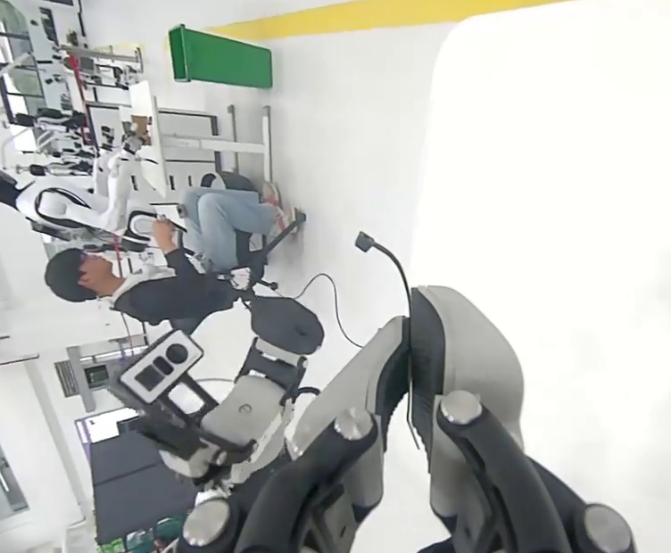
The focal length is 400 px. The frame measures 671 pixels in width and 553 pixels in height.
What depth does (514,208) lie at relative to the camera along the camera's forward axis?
37.0 centimetres

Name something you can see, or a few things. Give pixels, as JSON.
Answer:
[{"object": "black zip tie", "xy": [411, 388]}]

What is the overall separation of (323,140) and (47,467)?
6.810 metres

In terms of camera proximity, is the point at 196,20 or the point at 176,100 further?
the point at 176,100

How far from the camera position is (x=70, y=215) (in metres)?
2.473

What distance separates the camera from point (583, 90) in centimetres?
29.9

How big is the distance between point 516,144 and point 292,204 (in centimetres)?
216.9

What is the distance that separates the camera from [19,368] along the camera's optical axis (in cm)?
641.5

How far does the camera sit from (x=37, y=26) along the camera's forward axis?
6.304 m

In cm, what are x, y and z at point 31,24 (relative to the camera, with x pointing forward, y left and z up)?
(627.5, 378.2, 318.7)

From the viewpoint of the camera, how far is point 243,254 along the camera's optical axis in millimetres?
2334

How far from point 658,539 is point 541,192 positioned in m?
0.315

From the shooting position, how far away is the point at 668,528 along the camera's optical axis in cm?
26.4

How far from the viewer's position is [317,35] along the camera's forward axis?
1.963 m

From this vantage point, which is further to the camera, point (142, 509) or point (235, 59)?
point (142, 509)

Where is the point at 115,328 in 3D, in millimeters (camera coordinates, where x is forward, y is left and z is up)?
(7156, 3454, -912)

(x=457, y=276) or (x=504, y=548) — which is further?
(x=457, y=276)

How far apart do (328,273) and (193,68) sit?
1198 mm
